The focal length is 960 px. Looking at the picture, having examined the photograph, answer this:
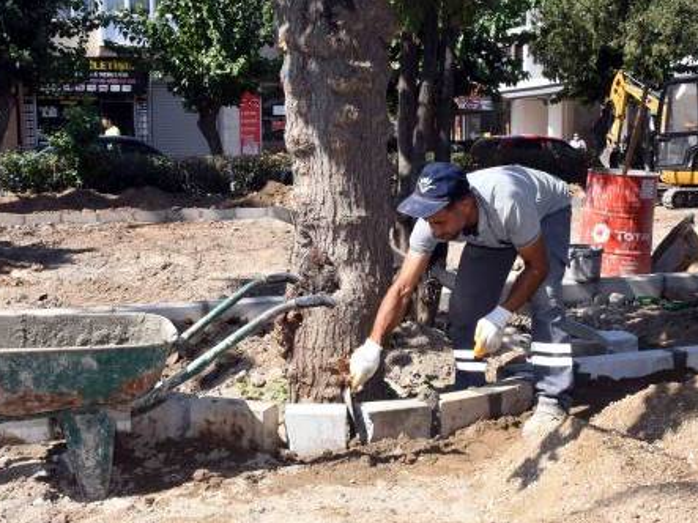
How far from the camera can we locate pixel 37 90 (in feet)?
58.8

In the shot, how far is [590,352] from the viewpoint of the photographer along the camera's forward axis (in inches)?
223

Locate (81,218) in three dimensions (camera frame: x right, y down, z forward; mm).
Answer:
(-3651, -591, 12998)

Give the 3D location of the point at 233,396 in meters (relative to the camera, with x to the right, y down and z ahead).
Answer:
(-0.61, 0.71, 5.03)

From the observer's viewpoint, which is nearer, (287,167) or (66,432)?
(66,432)

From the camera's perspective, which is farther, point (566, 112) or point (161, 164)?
point (566, 112)

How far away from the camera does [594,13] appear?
2196cm

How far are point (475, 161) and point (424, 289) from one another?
14750 mm

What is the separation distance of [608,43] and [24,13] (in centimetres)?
1288

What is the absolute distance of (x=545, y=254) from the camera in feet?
13.9

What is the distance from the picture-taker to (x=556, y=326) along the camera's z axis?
4.50 meters

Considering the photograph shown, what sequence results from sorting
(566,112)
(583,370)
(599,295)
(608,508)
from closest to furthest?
(608,508) → (583,370) → (599,295) → (566,112)

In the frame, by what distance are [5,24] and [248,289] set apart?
546 inches

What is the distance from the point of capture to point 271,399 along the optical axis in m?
4.88

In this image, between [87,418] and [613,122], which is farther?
[613,122]

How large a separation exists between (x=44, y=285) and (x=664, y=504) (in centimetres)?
629

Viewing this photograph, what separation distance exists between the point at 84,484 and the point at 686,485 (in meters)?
2.35

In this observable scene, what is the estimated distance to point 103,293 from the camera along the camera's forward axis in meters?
7.78

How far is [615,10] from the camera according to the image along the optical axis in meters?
21.9

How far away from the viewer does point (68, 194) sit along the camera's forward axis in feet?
48.4

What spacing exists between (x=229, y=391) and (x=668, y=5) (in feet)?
62.1

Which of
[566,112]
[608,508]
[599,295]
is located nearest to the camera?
[608,508]

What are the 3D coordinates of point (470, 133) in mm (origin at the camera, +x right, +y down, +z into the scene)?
(5823, -6165, 45860)
